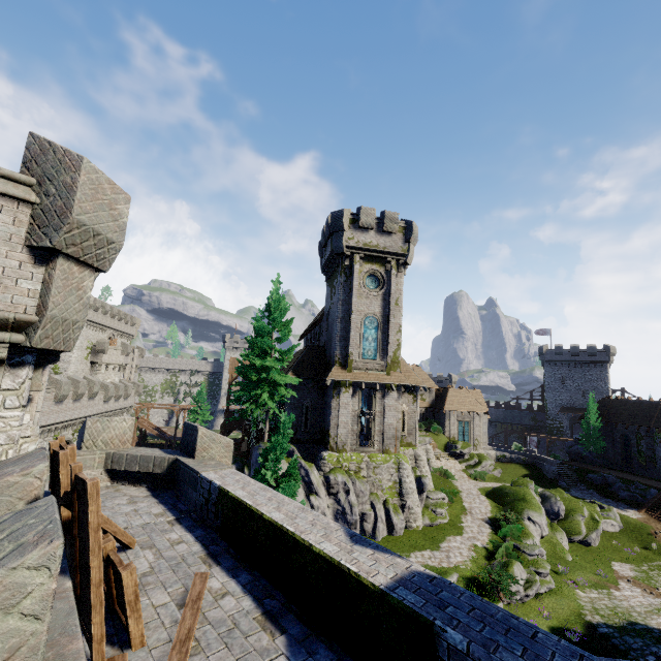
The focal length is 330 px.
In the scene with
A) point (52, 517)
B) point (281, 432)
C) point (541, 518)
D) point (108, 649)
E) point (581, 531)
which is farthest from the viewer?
point (581, 531)

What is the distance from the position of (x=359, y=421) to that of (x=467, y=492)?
50.6 ft

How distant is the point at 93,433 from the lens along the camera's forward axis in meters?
10.4

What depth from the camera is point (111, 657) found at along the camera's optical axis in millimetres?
4117

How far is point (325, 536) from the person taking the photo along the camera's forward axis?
5629mm

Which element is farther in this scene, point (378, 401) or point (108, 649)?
point (378, 401)

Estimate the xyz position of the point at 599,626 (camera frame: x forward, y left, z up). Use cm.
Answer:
(1867, -1520, -1672)

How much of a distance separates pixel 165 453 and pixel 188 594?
233 inches

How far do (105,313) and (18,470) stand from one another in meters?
57.1

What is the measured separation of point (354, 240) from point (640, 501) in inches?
1575

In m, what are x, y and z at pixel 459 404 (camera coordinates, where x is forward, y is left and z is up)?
(48.53, -18.88, -10.84)

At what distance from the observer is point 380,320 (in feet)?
92.5

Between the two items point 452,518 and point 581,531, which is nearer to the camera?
point 452,518

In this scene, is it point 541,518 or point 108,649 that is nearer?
point 108,649

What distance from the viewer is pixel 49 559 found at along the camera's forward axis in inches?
111

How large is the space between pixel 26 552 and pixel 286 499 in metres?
5.10

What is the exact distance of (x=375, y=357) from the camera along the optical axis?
91.4 ft

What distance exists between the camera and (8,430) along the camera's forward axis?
592 cm

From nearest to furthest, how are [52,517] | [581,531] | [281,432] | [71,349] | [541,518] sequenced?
[52,517]
[71,349]
[281,432]
[541,518]
[581,531]

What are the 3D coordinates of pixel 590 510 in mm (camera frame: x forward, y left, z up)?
(31734, -24941, -17305)

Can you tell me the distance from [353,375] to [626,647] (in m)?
21.2

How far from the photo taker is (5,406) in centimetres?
591

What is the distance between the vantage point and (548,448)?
62312 mm
